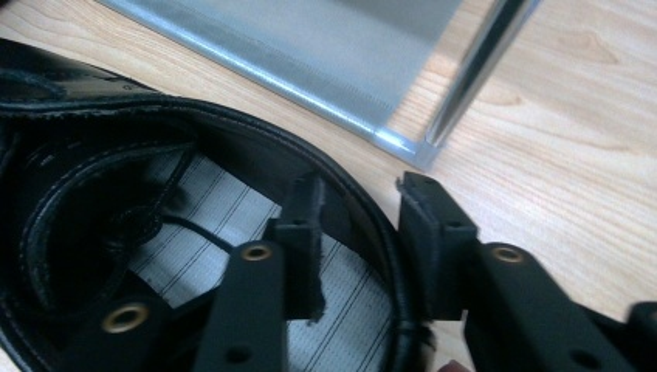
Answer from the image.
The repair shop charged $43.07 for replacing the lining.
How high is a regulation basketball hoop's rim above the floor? A regulation basketball rim is 10 feet, or about 3.05 metres, above the floor.
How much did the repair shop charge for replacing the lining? The repair shop charged $43.07.
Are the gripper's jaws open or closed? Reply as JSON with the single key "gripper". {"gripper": "open"}
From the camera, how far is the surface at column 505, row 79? That's 8.3 inches.
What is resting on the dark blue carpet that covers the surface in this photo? There is no dark blue carpet here, as the surface is pale with a wood-grain pattern.
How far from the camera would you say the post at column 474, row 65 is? Roughly 4.4 inches.
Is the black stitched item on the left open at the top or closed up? It is open at the top, so its inside can be seen.
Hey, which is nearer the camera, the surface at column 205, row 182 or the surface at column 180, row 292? The surface at column 180, row 292 is in front.
